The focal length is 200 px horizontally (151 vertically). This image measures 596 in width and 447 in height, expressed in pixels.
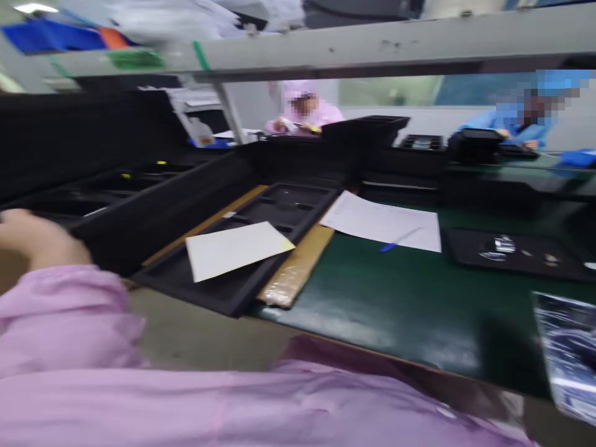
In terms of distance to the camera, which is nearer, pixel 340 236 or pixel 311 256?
pixel 311 256

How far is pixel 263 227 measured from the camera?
49.5 cm

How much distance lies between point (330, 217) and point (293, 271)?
215 millimetres

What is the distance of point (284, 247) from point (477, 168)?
1.00 metres

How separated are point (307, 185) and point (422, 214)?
37.4 cm

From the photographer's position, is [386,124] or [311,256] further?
[386,124]

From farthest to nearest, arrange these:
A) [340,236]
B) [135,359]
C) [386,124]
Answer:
[386,124], [340,236], [135,359]

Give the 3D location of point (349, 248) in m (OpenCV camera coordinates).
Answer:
(0.121, 0.079, 0.445)

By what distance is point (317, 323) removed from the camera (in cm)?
32.0

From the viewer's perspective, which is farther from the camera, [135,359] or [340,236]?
[340,236]

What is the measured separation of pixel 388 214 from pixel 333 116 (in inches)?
50.43

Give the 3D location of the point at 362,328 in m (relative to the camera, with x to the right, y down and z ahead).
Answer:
(0.102, 0.219, 0.295)

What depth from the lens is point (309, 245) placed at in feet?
1.46

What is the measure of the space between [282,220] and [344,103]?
6.968 feet

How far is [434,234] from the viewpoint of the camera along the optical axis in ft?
1.49

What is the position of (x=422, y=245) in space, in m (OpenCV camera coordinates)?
(0.291, 0.069, 0.422)

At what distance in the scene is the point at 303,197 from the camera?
0.60m

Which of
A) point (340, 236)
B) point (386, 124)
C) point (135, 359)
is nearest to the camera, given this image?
point (135, 359)

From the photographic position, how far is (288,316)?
0.34 meters

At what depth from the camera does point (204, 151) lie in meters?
0.66

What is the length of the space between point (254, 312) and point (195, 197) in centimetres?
37.0

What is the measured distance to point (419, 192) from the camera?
0.59m

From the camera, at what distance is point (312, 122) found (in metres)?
1.34
